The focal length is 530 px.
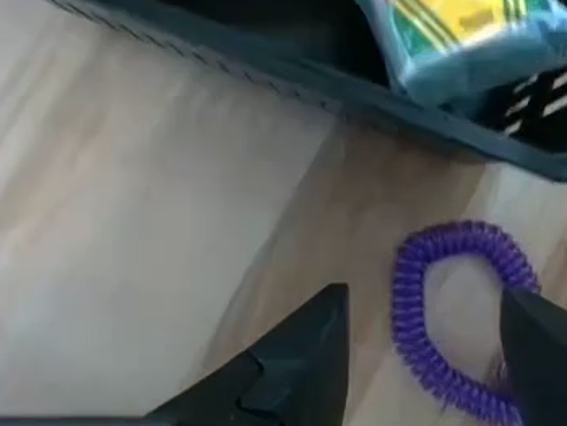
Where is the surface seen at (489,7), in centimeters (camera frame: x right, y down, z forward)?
(3.9, -3.9, 9.5)

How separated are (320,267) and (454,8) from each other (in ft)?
0.246

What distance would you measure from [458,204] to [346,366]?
2.63 inches

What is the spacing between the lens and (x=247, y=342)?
144mm

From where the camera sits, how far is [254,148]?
15.2 cm

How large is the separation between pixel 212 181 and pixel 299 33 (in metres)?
0.050

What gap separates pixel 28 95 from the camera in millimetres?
164

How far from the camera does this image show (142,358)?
0.482ft

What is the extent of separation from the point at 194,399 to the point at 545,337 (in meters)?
0.054

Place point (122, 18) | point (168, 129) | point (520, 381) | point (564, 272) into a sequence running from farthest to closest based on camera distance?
point (168, 129) > point (564, 272) > point (122, 18) > point (520, 381)

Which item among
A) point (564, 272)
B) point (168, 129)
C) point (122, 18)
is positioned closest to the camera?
point (122, 18)

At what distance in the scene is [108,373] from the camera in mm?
147

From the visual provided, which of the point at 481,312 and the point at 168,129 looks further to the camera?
the point at 168,129

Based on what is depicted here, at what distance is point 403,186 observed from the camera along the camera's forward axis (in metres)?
0.145

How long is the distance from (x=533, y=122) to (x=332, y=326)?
6.5 cm

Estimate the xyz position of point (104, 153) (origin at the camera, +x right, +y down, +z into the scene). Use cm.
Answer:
(-4.9, -1.6, 15.8)

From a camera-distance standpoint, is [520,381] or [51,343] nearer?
[520,381]

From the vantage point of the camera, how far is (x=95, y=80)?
0.533ft

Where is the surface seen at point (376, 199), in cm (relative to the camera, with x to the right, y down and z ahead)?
(2.6, -0.4, 14.5)

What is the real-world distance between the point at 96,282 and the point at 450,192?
0.100 meters

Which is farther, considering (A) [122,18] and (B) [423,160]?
(B) [423,160]

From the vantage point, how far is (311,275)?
5.68 inches

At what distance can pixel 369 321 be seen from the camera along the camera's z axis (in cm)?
14.0
